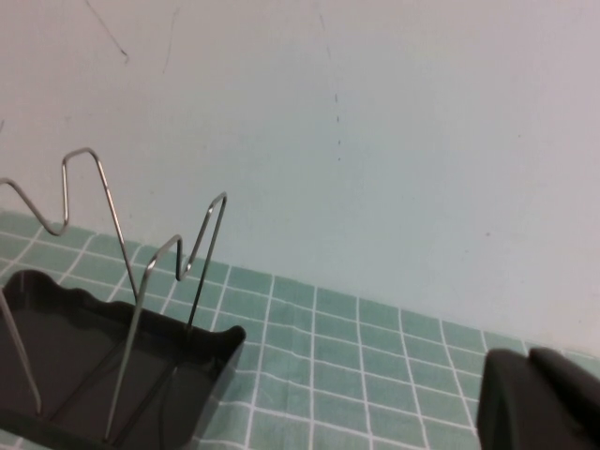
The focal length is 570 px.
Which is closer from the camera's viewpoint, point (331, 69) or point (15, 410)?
point (15, 410)

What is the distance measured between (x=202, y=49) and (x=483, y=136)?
0.895ft

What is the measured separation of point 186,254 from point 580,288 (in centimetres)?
42.9

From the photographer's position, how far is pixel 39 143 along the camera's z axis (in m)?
0.574

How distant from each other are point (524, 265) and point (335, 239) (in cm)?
20.3

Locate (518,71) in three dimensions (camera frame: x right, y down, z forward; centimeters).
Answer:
(19.6, -14.7, 51.0)

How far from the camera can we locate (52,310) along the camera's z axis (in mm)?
486

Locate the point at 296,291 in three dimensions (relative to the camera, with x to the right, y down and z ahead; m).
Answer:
(-0.002, 0.059, 0.620)

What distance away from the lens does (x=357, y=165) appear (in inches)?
22.24

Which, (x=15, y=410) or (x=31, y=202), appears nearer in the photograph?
(x=15, y=410)

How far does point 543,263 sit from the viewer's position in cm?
60.7

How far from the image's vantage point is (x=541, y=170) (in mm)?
555

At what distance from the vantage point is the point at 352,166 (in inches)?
22.28

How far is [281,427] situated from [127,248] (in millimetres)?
271

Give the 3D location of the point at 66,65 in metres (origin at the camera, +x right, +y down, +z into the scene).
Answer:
(-0.215, -0.160, 0.533)

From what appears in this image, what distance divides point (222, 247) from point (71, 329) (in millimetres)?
194

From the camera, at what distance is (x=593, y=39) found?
0.494 meters

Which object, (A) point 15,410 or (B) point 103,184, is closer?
(A) point 15,410

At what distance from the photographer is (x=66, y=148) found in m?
0.574

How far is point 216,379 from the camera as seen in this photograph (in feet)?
1.523

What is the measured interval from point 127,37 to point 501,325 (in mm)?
495
